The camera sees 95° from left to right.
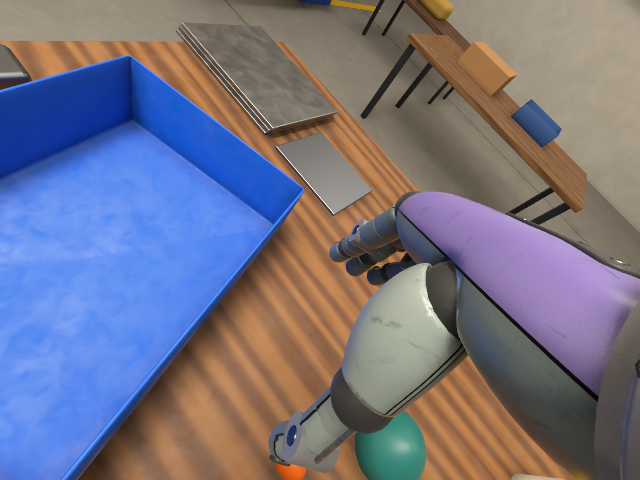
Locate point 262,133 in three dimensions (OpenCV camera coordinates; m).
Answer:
(-0.158, -0.293, 0.815)

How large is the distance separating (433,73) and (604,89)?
10.058ft

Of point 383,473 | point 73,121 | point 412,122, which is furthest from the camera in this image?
point 412,122

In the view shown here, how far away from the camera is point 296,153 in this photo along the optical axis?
826mm

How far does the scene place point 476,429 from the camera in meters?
0.661

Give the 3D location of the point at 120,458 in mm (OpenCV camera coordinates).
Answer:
(-260, 285, 385)

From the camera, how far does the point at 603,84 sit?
494.8 centimetres

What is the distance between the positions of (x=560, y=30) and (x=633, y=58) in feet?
3.788

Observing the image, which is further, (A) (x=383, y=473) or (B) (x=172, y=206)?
(B) (x=172, y=206)

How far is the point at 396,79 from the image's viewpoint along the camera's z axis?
373.5cm

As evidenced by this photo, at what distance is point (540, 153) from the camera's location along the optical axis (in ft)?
7.434

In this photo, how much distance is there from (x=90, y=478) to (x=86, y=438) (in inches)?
1.79

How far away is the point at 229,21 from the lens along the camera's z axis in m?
2.619

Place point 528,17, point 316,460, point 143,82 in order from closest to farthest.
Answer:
1. point 316,460
2. point 143,82
3. point 528,17

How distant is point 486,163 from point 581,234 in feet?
5.723

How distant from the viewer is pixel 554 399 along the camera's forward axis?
0.049 metres

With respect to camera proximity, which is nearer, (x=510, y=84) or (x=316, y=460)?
(x=316, y=460)

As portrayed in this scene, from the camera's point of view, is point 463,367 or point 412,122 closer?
point 463,367

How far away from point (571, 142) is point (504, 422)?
6803 mm

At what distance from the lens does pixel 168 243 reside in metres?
0.546

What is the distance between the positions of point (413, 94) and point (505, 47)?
11.078ft

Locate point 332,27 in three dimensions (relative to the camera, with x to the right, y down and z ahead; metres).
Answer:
(0.153, -2.598, 3.616)

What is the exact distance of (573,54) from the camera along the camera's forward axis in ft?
16.454
